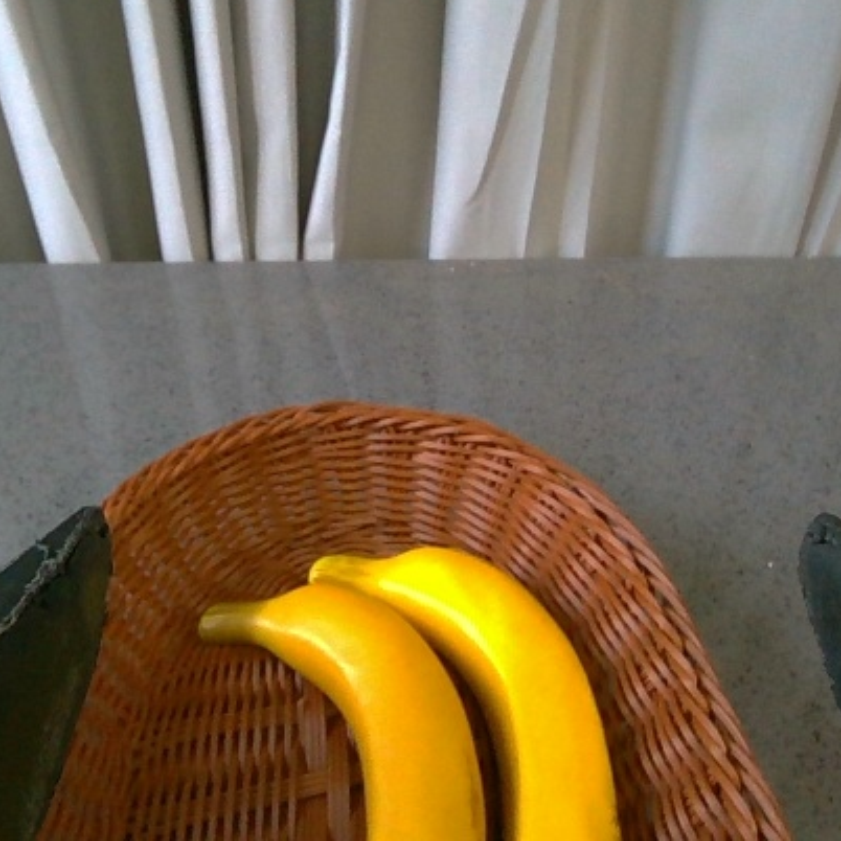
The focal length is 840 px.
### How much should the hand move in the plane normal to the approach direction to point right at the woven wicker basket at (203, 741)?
7.8 centimeters to the left, 21.7 centimeters down

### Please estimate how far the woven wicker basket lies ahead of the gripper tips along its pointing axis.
12.2 centimeters

